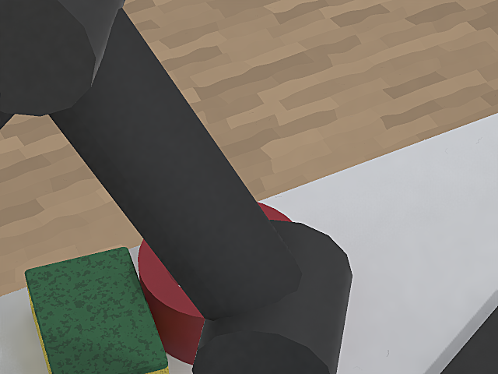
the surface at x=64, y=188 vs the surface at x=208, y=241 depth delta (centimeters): 152.4
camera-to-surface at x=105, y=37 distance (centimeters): 58.4
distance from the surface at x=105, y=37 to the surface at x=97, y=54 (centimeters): 1.4
